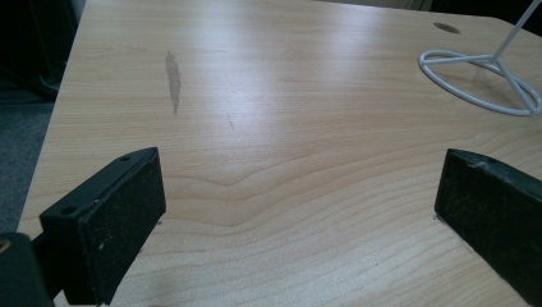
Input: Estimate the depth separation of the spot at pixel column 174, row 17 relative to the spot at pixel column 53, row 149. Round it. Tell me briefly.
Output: Roughly 15 centimeters.
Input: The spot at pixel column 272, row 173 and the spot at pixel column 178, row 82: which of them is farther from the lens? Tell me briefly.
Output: The spot at pixel column 178, row 82 lies farther out.
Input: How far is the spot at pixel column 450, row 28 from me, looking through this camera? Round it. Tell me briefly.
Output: Roughly 48 centimeters.
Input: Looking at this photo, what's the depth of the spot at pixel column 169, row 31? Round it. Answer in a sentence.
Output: The camera is 27 centimeters from the spot at pixel column 169, row 31.
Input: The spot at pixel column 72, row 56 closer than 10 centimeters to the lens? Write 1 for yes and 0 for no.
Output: 0
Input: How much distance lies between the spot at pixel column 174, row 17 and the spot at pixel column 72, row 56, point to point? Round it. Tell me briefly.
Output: About 12 centimeters.
